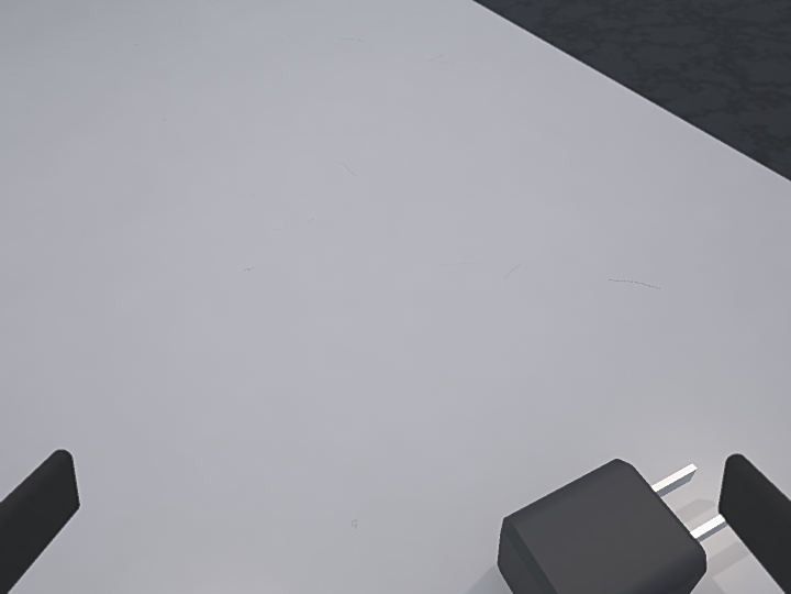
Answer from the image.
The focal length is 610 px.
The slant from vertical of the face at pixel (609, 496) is 90 degrees.
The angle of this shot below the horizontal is 45 degrees.
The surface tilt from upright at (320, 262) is 90 degrees.
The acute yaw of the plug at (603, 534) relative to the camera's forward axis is 69 degrees.
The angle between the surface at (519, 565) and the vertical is 1 degree.
